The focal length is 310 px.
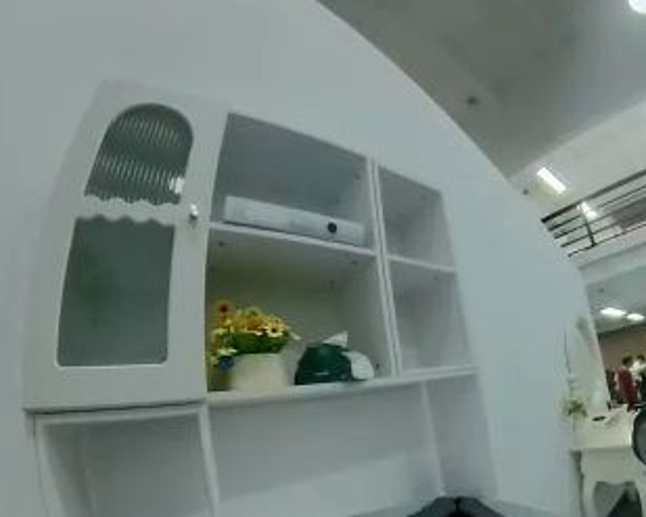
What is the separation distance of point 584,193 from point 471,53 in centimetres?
256.4

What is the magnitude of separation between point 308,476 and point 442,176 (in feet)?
4.793

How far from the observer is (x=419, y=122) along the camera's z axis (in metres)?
1.690

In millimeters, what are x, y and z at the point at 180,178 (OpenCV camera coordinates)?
(-283, -160, 672)

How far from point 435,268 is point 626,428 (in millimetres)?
1734

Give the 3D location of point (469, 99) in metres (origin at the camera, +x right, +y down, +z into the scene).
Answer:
(1.787, -2.283, 4.000)

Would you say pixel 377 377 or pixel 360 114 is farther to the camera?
pixel 360 114

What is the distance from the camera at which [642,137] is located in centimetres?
302.7

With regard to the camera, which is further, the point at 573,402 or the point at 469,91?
the point at 469,91

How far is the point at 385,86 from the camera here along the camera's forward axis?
5.468ft

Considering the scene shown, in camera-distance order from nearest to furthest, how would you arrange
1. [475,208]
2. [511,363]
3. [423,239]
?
[423,239] < [511,363] < [475,208]

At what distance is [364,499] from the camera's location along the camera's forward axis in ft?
2.418

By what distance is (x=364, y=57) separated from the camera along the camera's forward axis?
1.682m

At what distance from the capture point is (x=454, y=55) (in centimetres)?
351.9

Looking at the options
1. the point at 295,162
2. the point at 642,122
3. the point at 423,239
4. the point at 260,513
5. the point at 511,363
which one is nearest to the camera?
the point at 260,513

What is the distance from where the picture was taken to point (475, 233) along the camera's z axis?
152.8 centimetres

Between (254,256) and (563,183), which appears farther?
(563,183)

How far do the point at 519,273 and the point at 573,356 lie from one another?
0.752 m

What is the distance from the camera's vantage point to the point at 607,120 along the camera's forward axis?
3237 millimetres

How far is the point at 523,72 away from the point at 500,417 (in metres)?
4.360

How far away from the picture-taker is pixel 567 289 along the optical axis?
192.7 centimetres

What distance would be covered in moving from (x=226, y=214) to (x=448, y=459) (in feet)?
3.081

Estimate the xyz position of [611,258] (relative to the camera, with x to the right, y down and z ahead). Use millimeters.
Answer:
(3794, -246, 3149)
